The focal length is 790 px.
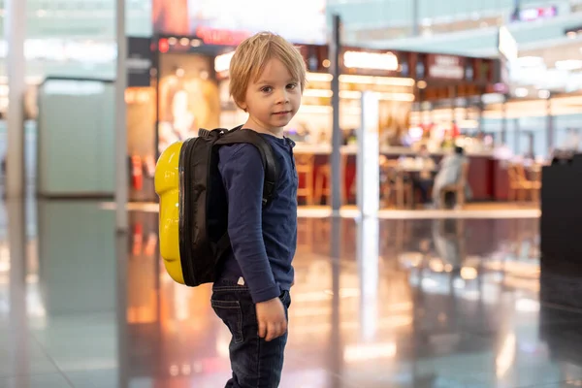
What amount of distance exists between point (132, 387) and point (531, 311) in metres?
2.30

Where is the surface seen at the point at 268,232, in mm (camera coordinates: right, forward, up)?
(-46, 1610, -78)

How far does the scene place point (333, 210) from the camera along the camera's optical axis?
12.8 m

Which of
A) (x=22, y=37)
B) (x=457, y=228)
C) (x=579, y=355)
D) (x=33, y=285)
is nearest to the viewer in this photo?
(x=579, y=355)

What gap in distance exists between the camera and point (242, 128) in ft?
5.32

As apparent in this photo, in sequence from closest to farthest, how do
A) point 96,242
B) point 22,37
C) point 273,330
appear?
point 273,330 < point 96,242 < point 22,37

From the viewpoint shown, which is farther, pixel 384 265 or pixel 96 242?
pixel 96 242

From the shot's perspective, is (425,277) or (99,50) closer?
(425,277)

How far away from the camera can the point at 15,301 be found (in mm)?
4328

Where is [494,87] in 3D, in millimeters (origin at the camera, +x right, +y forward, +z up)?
(4827, 18781, 2523)

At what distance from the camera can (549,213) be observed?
676 cm

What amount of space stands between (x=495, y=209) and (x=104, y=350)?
41.8 feet

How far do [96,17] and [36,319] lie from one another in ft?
55.8

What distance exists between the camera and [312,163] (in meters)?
15.7

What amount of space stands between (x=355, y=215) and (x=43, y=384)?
9999 millimetres

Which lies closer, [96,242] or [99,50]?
[96,242]

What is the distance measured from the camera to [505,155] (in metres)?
17.8

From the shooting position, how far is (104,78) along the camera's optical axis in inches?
765

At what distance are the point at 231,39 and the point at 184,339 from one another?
13.6 m

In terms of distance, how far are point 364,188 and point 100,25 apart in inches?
399

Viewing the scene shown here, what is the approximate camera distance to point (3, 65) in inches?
816

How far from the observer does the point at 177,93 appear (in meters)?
16.6

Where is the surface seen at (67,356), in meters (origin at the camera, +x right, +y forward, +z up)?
(-0.87, 3.06, -0.63)
